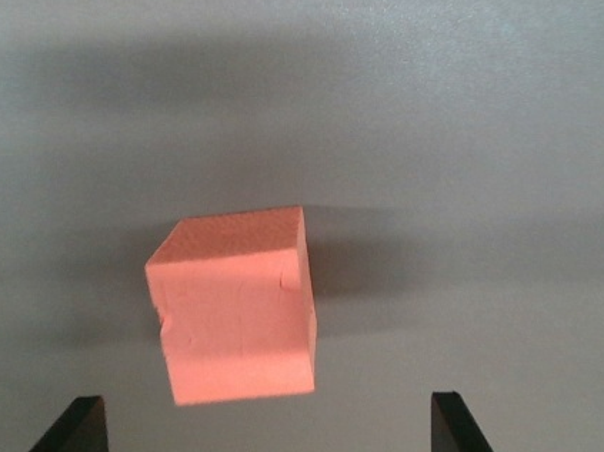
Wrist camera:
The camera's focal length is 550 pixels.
Can you estimate how far the spot at 126,374 is from the orange cube at 232,307? Answer in cm. -> I get 12.0 cm.
What's the distance to the orange cube at 232,307 from the camera position? Answer in cm. -> The orange cube at 232,307 sits about 21.8 cm away.
How much distance lies between the spot at 473,96 and the spot at 43,224, point to point? Answer in cm. -> Around 21.9 cm, point to point.
what depth is the spot at 126,374 at
Answer in cm. -> Depth: 30.4 cm.
Need the farther of the spot at 504,37 and the spot at 10,348 from the camera. -> The more distant is the spot at 10,348.
Depth reading at the spot at 216,310? Answer in cm. -> I'd say 21.9 cm.
does the camera sit more than 12 cm from the spot at 43,224
Write 1 for yes and 0 for no. -> 1
Estimate depth: the spot at 473,96. Answer in cm. -> Somewhere near 25.3 cm.
